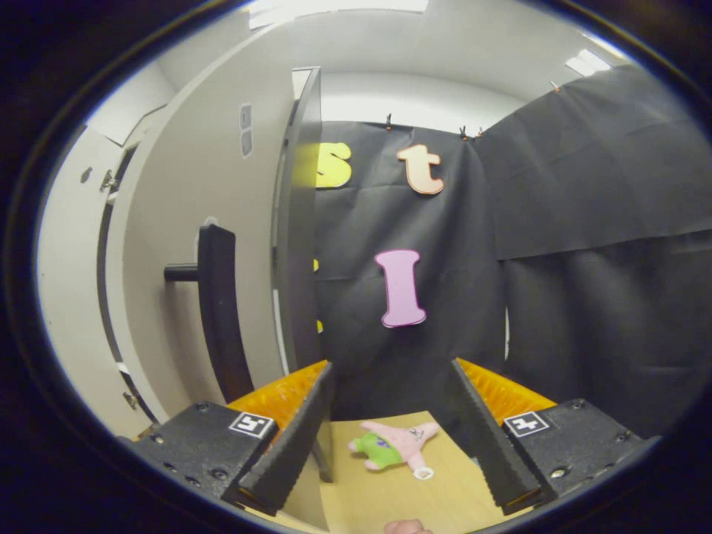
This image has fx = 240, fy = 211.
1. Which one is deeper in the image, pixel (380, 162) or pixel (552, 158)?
pixel (380, 162)
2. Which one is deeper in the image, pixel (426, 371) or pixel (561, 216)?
pixel (426, 371)
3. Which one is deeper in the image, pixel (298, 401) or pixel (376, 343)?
pixel (376, 343)
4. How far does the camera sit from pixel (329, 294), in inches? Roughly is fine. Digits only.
32
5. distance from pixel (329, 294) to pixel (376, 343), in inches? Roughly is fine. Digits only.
10
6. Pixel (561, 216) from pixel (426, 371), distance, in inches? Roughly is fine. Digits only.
31
